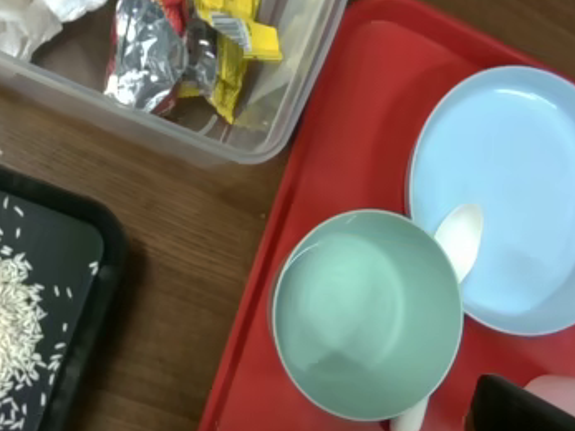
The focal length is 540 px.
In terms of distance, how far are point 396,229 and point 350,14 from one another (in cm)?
15.0

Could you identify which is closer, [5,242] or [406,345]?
[5,242]

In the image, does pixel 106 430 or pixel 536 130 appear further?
pixel 536 130

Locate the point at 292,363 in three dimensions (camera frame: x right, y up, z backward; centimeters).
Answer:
(0.2, -9.2, -33.7)

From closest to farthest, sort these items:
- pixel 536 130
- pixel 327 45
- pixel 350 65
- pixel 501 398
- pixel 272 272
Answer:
pixel 501 398, pixel 327 45, pixel 272 272, pixel 350 65, pixel 536 130

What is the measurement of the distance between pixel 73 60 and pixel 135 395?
205 millimetres

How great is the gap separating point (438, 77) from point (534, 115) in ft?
0.263

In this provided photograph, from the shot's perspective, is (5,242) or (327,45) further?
(5,242)

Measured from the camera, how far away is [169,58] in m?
0.287

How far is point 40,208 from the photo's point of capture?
0.297m

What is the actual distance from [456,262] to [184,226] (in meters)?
0.173

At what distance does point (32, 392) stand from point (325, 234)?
19.7 centimetres

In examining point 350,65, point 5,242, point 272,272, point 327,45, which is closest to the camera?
point 327,45

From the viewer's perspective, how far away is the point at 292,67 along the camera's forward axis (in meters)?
0.269

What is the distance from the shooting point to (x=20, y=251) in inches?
11.48

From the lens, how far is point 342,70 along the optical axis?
0.374 metres

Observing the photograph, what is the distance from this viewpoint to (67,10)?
26.5cm

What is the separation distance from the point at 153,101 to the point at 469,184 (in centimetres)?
23.3

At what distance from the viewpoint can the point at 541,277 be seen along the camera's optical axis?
1.360ft

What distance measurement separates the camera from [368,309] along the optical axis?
1.194 feet

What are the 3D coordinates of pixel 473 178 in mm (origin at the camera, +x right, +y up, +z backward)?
(129, 26, -401)

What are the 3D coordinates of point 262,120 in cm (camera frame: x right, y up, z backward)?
(-1.4, 5.0, -28.2)

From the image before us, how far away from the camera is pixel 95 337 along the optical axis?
300 millimetres
